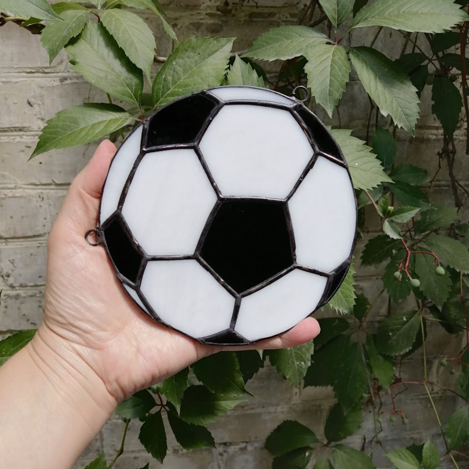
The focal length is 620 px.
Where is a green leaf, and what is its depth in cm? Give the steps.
Pixel: (80, 125)
Opposite edges: (37, 142), (126, 111)
Apparent size = √((126 - 37)² + (142 - 111)²) = 94 px
Real size ≈ 5.7 cm
Distance = focal length × real size / apparent size = 620 × 5.7 / 94 = 37.6 cm
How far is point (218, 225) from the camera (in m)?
0.324
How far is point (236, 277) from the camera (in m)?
0.333
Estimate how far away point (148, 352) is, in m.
0.384
